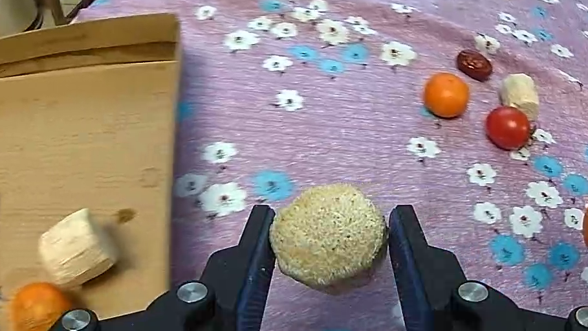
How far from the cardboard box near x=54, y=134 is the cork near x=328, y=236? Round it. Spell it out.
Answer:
Twenty-two centimetres
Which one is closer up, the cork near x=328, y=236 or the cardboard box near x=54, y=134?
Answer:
The cork
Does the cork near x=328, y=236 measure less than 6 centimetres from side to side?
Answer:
Yes
